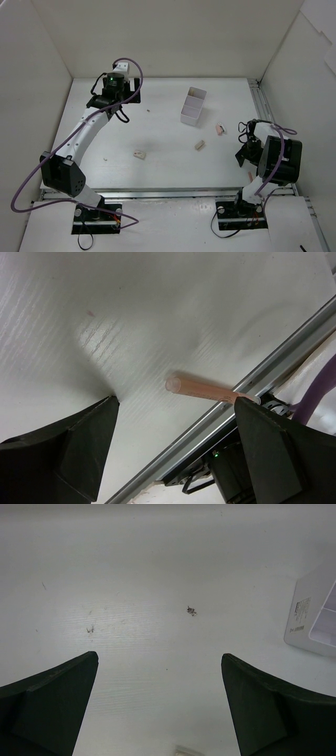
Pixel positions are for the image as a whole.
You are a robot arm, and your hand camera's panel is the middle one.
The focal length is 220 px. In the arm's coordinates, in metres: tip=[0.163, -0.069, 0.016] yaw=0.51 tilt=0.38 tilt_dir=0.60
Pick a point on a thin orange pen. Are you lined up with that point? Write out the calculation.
Thin orange pen: at (204, 389)
Spot straight below the gripper: (169, 390)
Gap right in the image ≈ 0.029 m
Gap up in the image ≈ -0.014 m
Image right, in the arm's axes = (cos(yaw), sin(yaw)) = (cos(0.51), sin(0.51)) = (0.873, 0.488)
Image up, in the arm's axes = (-sin(yaw), cos(yaw)) = (-0.488, 0.873)
Move = gap right * image right + gap up * image up = 0.029 * (0.873, 0.488) + (-0.014) * (-0.488, 0.873) = (0.032, 0.002) m
Goal = tip + move = (0.163, -0.069) + (0.032, 0.002) = (0.195, -0.067) m
Distance to move = sqrt(0.032^2 + 0.002^2) = 0.032 m
Lined up (within 0.02 m)? 0.032 >= 0.02, so no
